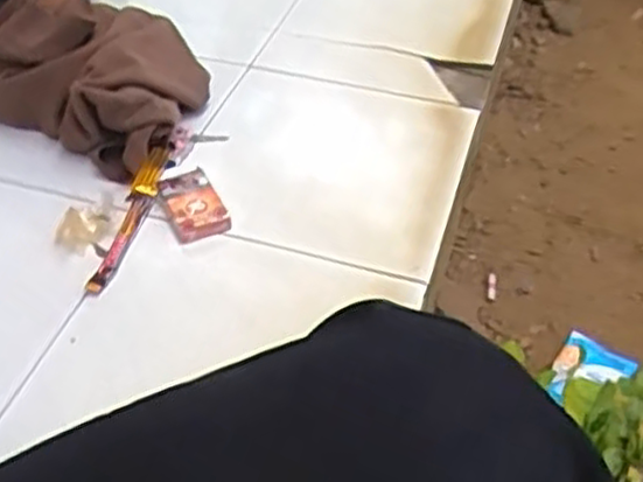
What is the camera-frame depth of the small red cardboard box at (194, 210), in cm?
84.4
